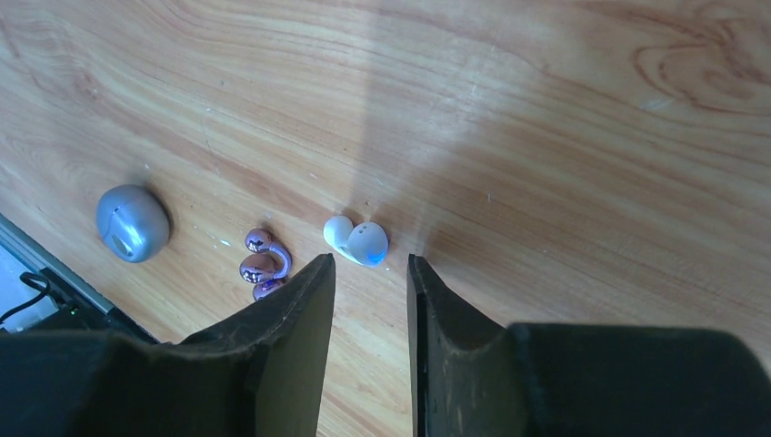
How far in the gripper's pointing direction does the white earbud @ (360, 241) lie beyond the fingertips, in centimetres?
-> 0.7 centimetres
